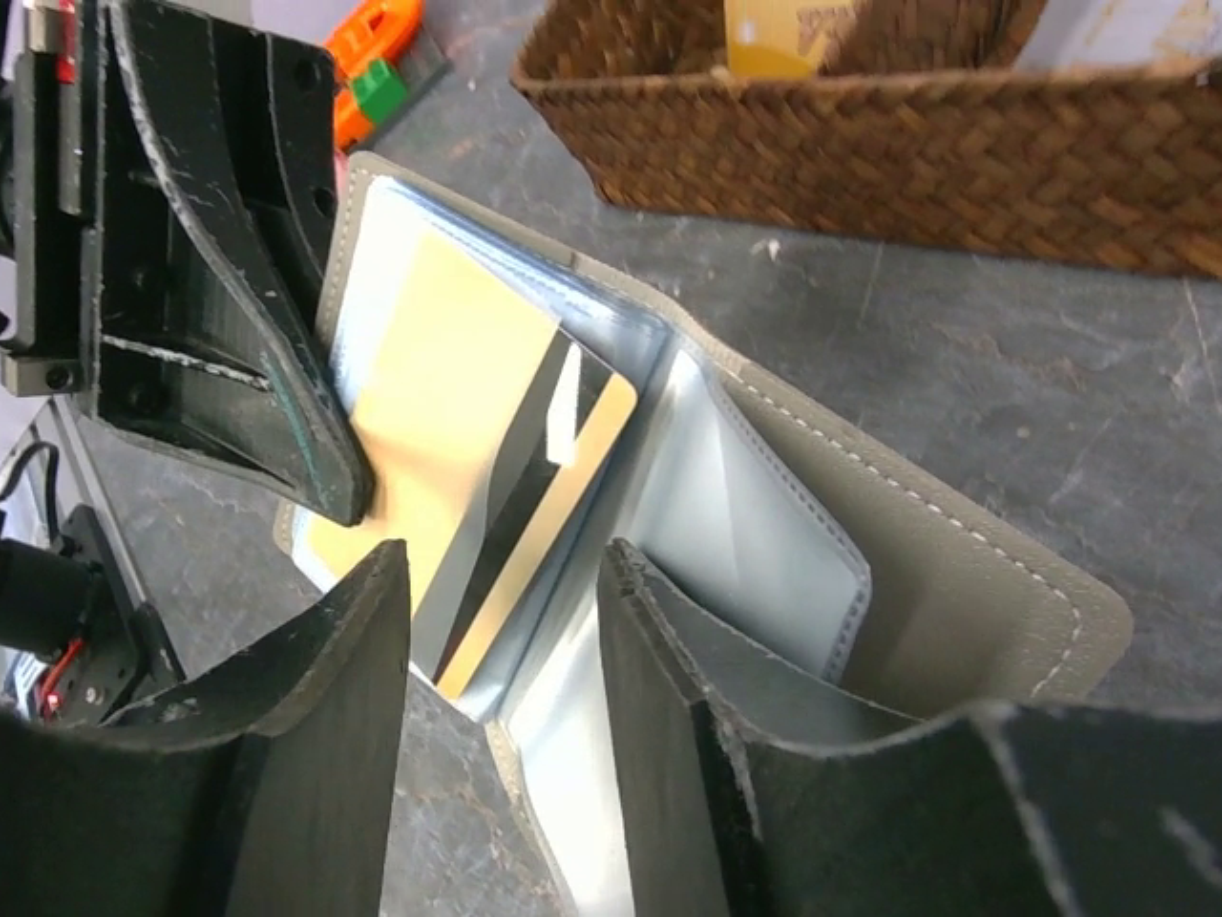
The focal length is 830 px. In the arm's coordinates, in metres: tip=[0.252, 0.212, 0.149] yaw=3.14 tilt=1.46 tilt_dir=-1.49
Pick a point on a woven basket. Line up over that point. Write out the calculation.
Woven basket: pixel (1133, 167)
Going straight down, the gripper lands at: (522, 564)
Offset right in the image ≈ 0.128 m
Offset up in the image ≈ 0.107 m
Image right, in the arm's axes = (cos(yaw), sin(yaw)) = (cos(3.14), sin(3.14)) = (-1.000, 0.002)
Image up, in the arm's axes = (-sin(yaw), cos(yaw)) = (-0.002, -1.000)
Move = offset right × image right + offset up × image up = 0.128 × (-1.000, 0.002) + 0.107 × (-0.002, -1.000) = (-0.128, -0.107) m
New position = tip + move = (0.252, 0.212) + (-0.128, -0.107) = (0.124, 0.105) m
Distance to move = √((-0.128)² + (-0.107)²) = 0.167 m
Lined up before the move (within 0.02 m)? 0.167 ≥ 0.02, so no
